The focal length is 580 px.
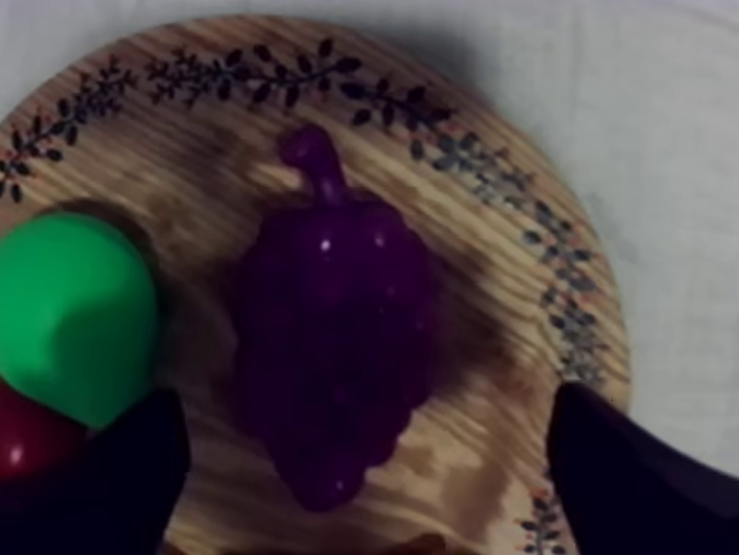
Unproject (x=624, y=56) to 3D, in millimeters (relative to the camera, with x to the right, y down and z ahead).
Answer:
(102, -89, 203)

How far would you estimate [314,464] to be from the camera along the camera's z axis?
6.81 inches

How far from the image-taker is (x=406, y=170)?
0.195 m

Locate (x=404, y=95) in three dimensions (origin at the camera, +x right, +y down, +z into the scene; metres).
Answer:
(0.012, -0.063, 0.190)

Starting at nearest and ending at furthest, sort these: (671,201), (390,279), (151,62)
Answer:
(390,279)
(151,62)
(671,201)

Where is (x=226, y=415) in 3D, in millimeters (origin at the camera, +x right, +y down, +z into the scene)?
(-55, 52, 210)

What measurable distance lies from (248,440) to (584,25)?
0.210m

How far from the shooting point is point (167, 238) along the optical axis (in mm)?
200

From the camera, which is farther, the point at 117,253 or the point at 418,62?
the point at 418,62

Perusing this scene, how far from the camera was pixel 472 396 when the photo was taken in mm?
210

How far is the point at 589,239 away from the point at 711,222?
69mm

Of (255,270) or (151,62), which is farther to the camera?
(151,62)

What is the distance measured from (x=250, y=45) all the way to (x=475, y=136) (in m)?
0.085

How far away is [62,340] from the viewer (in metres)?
0.155

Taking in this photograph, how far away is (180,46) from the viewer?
0.606 feet

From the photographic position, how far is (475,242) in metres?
0.200

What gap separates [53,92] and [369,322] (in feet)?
0.484

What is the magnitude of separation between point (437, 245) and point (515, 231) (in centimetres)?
2.8

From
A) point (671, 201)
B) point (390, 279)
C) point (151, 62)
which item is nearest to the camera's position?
point (390, 279)

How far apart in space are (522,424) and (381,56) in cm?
14.5

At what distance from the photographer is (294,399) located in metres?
0.164

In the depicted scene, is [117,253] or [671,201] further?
[671,201]

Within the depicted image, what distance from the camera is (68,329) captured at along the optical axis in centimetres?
15.5
